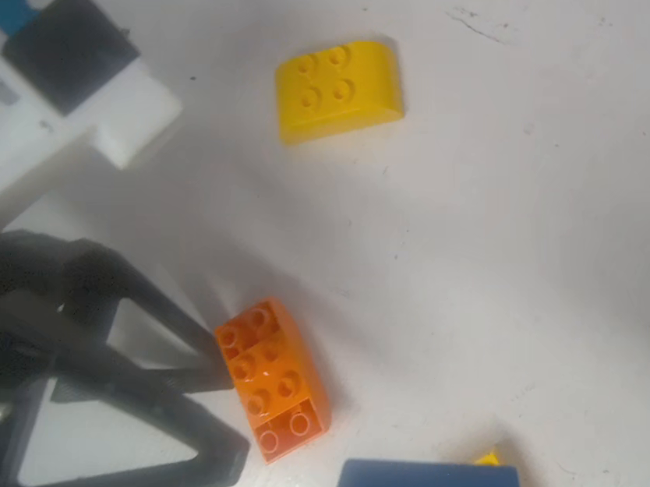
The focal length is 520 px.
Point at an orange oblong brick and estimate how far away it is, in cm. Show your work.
Position in the image: (272, 381)
Edge pixels: (237, 393), (313, 361)
Size in pixels = √((313 − 237)² + (393 − 361)²) = 82 px
Actual size ≈ 3.6 cm
Distance = focal length × actual size ÷ size in pixels = 520 × 3.6 ÷ 82 = 22.8 cm
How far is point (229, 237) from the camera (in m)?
0.260
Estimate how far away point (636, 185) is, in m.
0.220
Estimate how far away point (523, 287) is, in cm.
22.5
